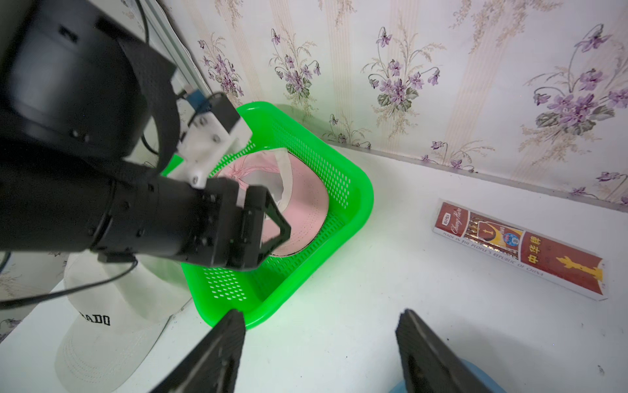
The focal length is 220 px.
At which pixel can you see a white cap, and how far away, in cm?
(112,326), 32.6 cm

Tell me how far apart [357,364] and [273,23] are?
0.530m

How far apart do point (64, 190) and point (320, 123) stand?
464 mm

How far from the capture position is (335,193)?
384mm

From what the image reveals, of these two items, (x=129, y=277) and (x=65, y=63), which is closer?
(x=65, y=63)

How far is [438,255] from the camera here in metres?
0.330

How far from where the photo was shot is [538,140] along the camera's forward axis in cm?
33.5

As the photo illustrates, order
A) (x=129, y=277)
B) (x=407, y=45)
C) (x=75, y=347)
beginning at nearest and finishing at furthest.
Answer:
(x=129, y=277), (x=407, y=45), (x=75, y=347)

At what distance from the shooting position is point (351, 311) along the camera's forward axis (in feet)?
1.023

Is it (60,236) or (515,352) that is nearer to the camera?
(60,236)

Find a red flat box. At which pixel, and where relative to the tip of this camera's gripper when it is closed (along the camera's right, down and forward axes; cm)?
[520,249], offset (27.8, 1.8, 20.5)

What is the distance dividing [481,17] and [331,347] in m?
0.437

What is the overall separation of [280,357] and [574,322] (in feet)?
1.190

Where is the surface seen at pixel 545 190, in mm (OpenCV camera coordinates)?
(385, -8, 369)

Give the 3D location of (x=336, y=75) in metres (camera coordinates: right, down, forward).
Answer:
(0.040, -0.213, 0.421)

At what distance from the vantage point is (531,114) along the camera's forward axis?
31.7 cm

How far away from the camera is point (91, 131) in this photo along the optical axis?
0.333ft

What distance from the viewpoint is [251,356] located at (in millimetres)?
306

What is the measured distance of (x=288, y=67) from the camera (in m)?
0.461
